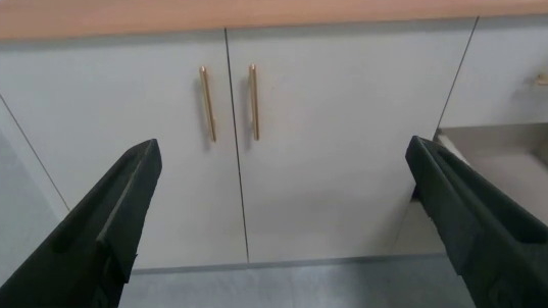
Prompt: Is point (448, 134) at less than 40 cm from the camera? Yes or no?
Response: No.

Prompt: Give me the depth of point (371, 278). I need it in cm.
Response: 101.5 cm.

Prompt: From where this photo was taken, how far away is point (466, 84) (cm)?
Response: 62.0 cm.

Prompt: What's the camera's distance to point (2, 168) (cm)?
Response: 58.6 cm.

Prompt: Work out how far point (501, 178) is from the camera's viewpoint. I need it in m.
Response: 0.809 m.

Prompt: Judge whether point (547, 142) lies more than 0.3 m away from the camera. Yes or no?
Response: Yes.

